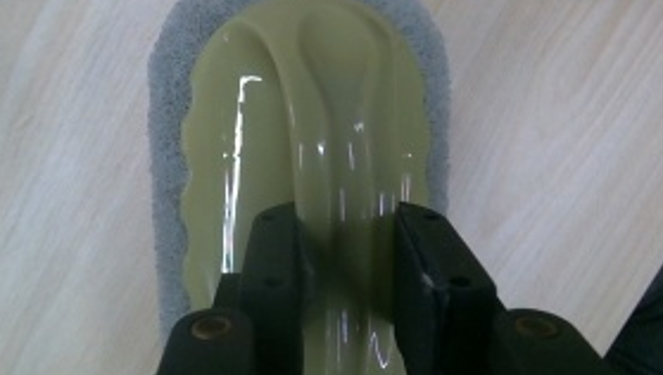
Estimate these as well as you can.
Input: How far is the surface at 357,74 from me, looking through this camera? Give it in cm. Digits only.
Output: 10.3
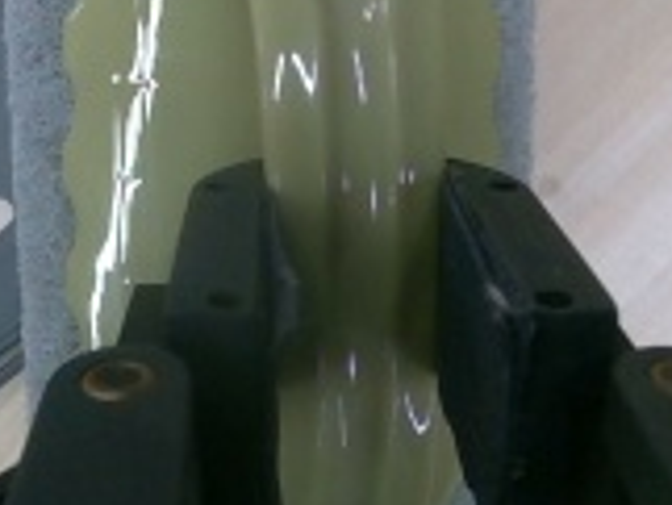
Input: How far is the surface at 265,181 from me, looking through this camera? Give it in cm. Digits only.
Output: 10.1
